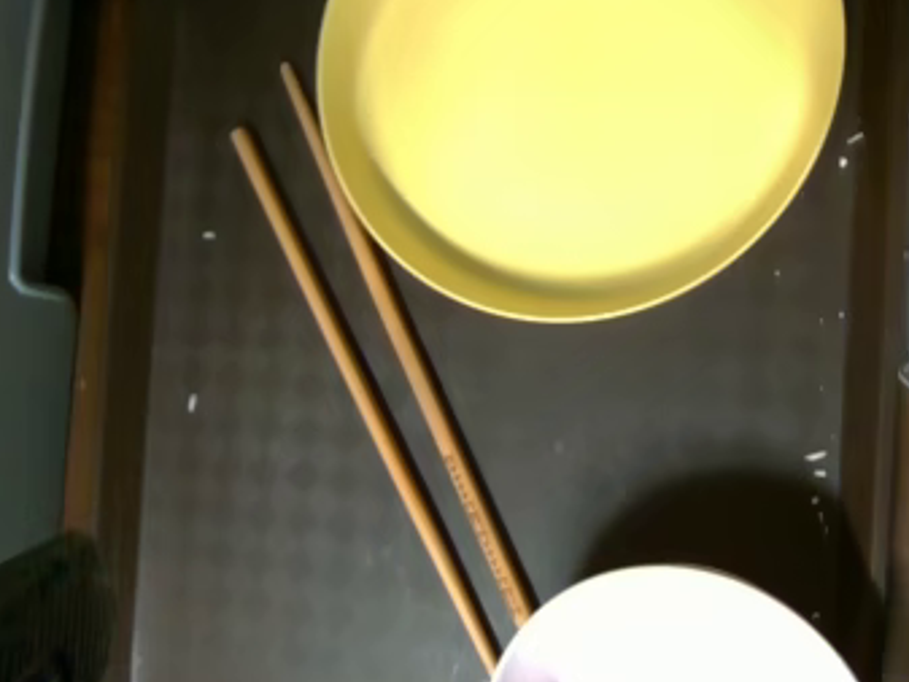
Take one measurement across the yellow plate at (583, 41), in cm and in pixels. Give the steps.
Real size: about 18.5 cm
Opposite edges: (319, 66), (840, 66)
Size in pixels = 840 - 319 = 521 px
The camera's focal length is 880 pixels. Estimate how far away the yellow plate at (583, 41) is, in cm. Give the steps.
Distance from the camera = focal length * real size / size in pixels = 880 * 18.5 / 521 = 31.2 cm
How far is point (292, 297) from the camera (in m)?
0.344
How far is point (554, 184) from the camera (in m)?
0.318
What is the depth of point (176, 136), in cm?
36.1
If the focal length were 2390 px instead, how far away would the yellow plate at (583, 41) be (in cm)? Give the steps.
Distance from the camera = focal length * real size / size in pixels = 2390 * 18.5 / 521 = 84.9 cm
